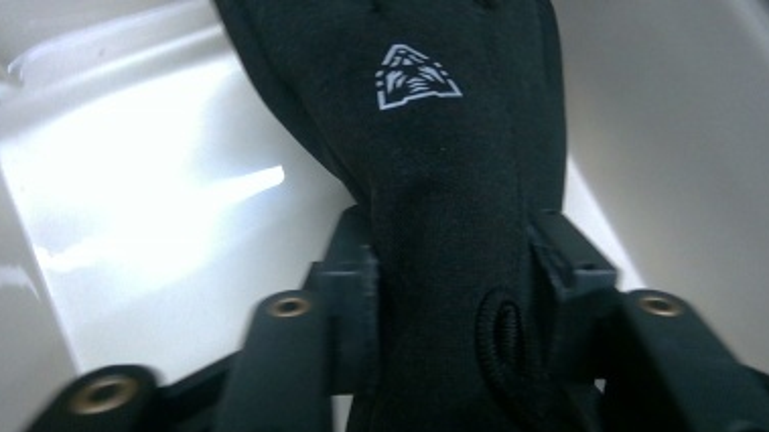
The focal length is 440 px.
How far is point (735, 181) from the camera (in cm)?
18.9
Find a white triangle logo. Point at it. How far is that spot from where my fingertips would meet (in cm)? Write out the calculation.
Where the fingertips would meet: at (456, 268), depth ≈ 11.2 cm
White triangle logo: at (414, 78), depth ≈ 9.6 cm
Forward = object depth − fingertip depth = 9.6 − 11.2 = -1.6 cm
Right of the fingertips ≈ -1.0 cm
Down from the fingertips ≈ -4.3 cm
Distance = √(forward² + right² + down²) = √((-1.6)² + (-1.0)² + (-4.3)²) = 4.7 cm
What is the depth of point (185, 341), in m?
0.164
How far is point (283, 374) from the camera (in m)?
0.060
